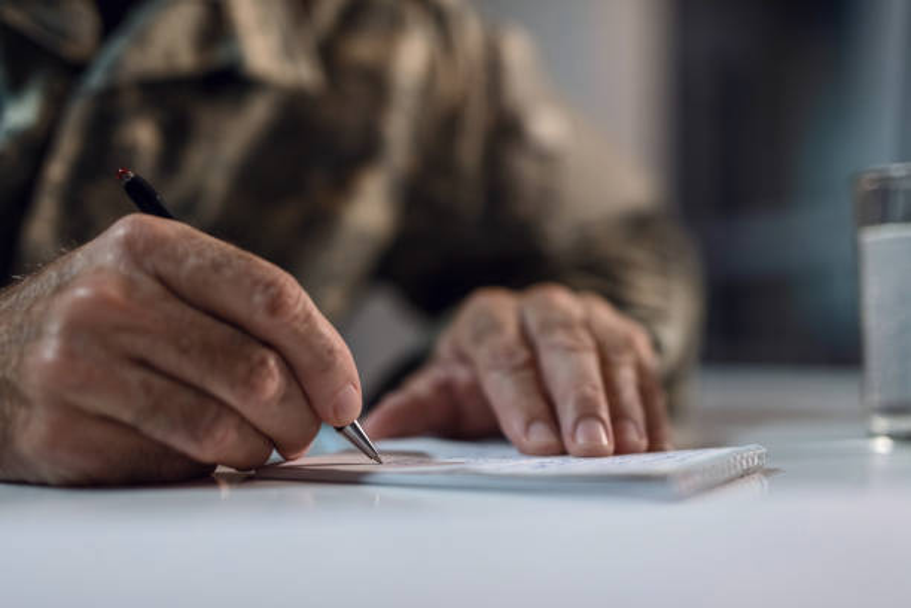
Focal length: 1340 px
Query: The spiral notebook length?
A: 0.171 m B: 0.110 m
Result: A
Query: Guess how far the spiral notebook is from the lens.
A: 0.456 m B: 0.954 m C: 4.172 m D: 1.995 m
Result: A
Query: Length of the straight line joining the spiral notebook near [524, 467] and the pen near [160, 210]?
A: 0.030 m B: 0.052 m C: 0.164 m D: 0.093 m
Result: C
